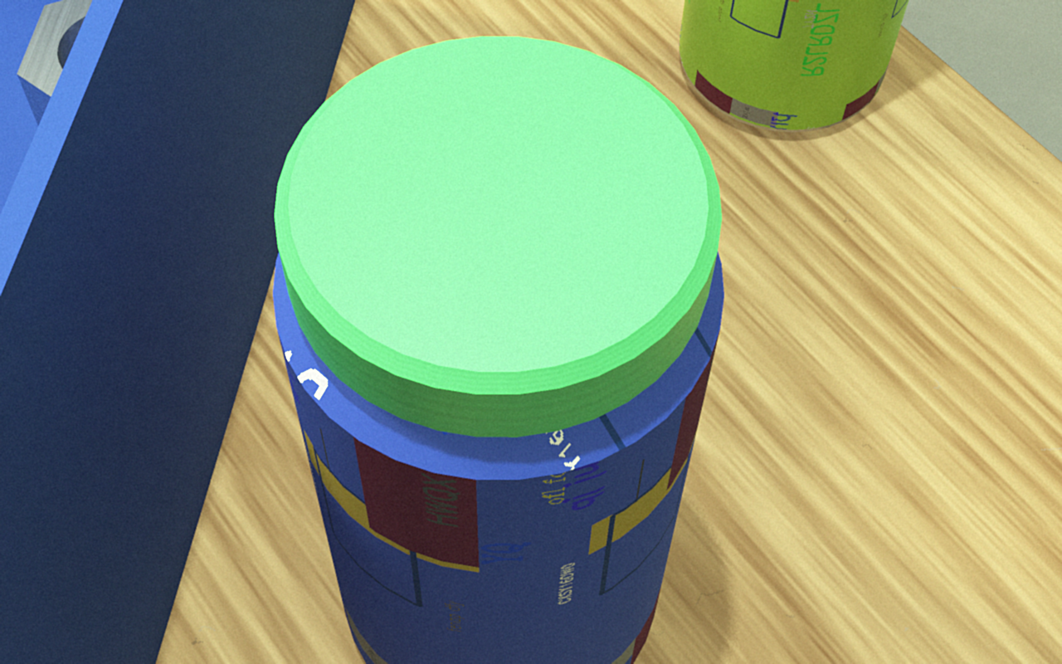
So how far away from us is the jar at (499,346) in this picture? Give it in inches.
It's 7.2 in away.
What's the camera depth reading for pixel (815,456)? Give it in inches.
I'd estimate 12.9 in.
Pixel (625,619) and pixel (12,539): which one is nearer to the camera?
Pixel (12,539) is the nearer one.
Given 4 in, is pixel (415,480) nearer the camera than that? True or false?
False
